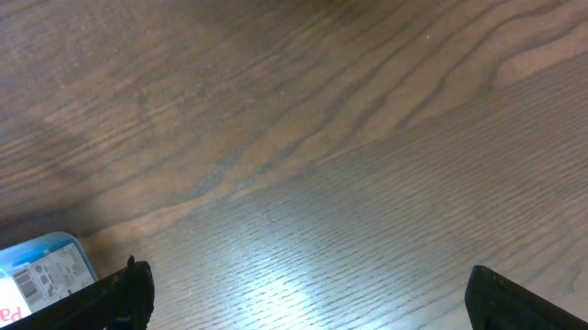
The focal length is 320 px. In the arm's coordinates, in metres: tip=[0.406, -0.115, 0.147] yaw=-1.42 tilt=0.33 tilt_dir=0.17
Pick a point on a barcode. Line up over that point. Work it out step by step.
Barcode: pixel (26, 285)
Spot straight below the gripper: (311, 198)
Offset right in the image ~ -0.188 m
Offset up in the image ~ -0.052 m
Image right, in the arm's axes = (cos(yaw), sin(yaw)) = (cos(-1.42), sin(-1.42)) = (0.150, -0.989)
Image up, in the arm's axes = (-sin(yaw), cos(yaw)) = (0.989, 0.150)
Move = offset right * image right + offset up * image up = -0.188 * (0.150, -0.989) + (-0.052) * (0.989, 0.150) = (-0.080, 0.178) m
Goal = tip + move = (0.406, -0.115) + (-0.080, 0.178) = (0.326, 0.063) m
Length of the move = sqrt((-0.080)**2 + 0.178**2) = 0.195 m
Lined up already (within 0.02 m)? 0.195 >= 0.02, so no
